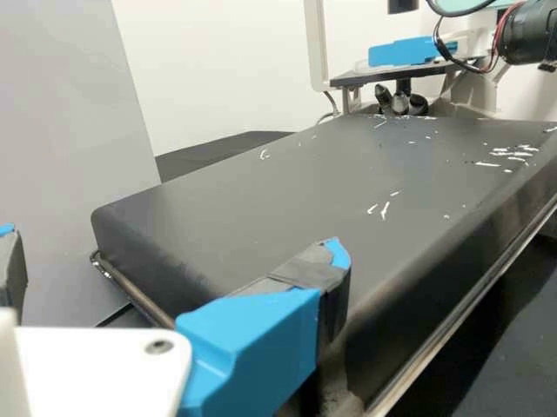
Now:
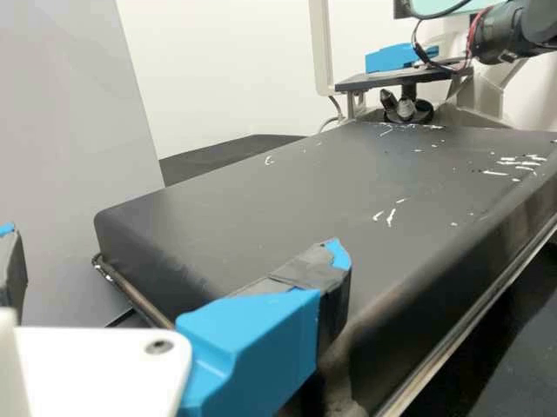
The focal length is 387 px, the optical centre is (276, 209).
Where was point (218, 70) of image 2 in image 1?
[212, 67]
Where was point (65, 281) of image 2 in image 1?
[63, 278]
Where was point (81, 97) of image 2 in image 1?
[76, 95]
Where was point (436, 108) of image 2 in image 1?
[431, 103]
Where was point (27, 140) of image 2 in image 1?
[23, 138]
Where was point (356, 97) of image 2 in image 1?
[351, 92]
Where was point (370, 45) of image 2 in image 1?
[364, 40]
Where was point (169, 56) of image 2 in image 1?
[163, 53]
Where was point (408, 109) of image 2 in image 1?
[403, 103]
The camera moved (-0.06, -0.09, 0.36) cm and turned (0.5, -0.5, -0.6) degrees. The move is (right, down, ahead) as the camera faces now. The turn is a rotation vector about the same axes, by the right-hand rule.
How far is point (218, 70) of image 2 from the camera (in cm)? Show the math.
Same point in image 1: (212, 67)
Lens distortion: small
Corrected for the turn = (212, 67) rotated by (-0.5, 0.5, 0.6) degrees = (217, 70)
Parallax in x = 217 − 218 = -1 px, too small to triangulate
Depth ≈ 116.7 cm
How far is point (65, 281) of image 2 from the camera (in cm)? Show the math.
Same point in image 1: (63, 278)
Lens distortion: small
Corrected for the turn = (63, 278) rotated by (-0.5, 0.5, 0.6) degrees = (66, 279)
Parallax in y = 279 − 281 = -2 px, too small to triangulate
Depth ≈ 33.9 cm
